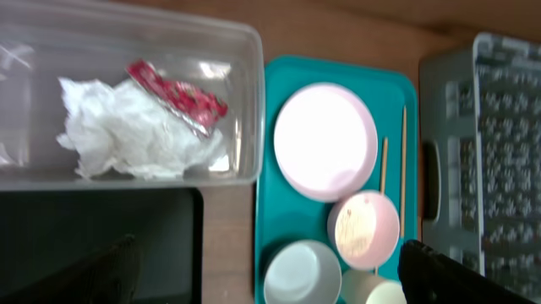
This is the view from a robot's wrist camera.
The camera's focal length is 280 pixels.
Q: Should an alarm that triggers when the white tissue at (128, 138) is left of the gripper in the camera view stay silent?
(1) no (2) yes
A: (1) no
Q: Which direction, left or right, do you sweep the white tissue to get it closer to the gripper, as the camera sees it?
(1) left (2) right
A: (2) right
